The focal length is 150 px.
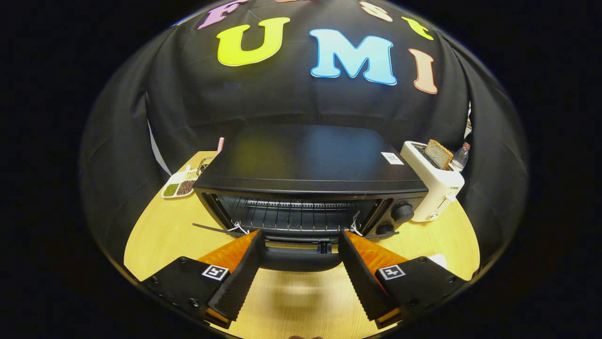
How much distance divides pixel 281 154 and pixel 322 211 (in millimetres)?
172

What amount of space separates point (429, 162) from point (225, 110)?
756mm

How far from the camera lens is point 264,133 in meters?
0.298

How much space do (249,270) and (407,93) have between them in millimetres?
812

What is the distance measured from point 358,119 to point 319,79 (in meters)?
0.253

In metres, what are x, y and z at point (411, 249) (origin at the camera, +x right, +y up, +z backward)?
(0.252, -0.211, -0.241)

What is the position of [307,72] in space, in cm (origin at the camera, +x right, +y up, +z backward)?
(0.9, 43.1, -45.1)

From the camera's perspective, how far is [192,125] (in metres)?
0.549

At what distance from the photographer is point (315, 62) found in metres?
0.422

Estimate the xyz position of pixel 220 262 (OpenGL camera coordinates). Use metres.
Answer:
(-0.059, -0.072, -0.074)

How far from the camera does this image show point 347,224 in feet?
0.922

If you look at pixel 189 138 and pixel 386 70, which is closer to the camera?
pixel 386 70

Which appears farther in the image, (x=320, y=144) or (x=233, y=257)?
(x=320, y=144)

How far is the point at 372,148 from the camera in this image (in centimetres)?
24.9

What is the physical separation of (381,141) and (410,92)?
519mm

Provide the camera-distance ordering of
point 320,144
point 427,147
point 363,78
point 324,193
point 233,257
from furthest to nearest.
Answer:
point 363,78, point 427,147, point 320,144, point 324,193, point 233,257

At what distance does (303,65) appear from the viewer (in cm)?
43.0

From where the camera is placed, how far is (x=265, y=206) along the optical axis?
310 millimetres

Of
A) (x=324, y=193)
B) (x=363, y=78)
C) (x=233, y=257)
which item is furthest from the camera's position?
(x=363, y=78)

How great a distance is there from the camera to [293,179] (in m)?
0.174

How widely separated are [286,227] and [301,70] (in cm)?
58.6

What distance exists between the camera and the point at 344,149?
0.238m

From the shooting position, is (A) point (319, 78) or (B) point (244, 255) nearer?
(B) point (244, 255)
